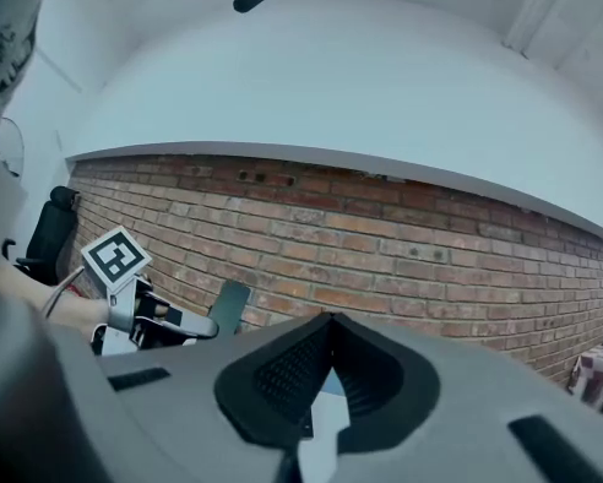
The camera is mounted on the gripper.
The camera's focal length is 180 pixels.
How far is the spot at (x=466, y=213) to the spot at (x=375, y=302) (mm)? Roughly 443 millimetres
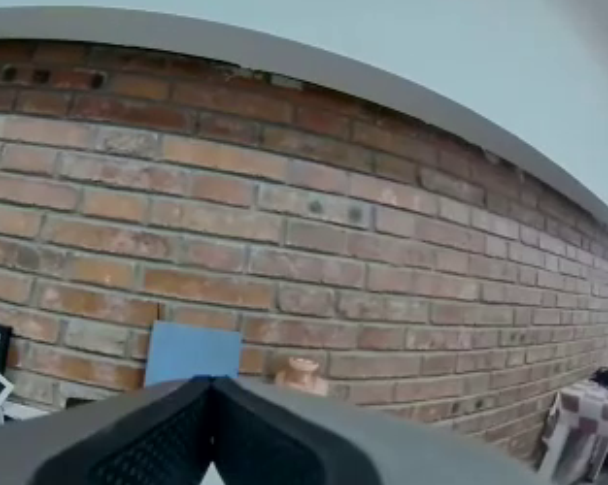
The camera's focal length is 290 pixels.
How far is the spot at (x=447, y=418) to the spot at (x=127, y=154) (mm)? Roughly 917 millimetres
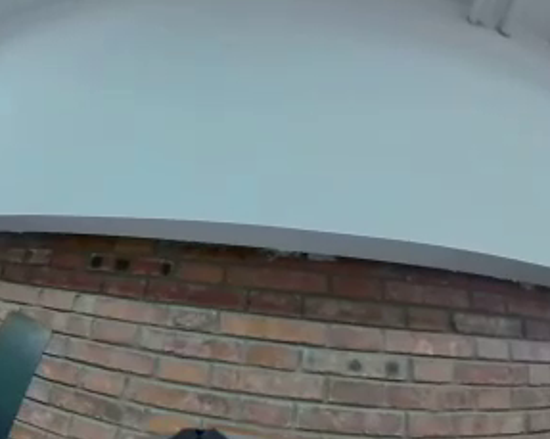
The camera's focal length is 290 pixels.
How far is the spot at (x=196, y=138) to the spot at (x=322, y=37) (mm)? Roughly 654 millimetres
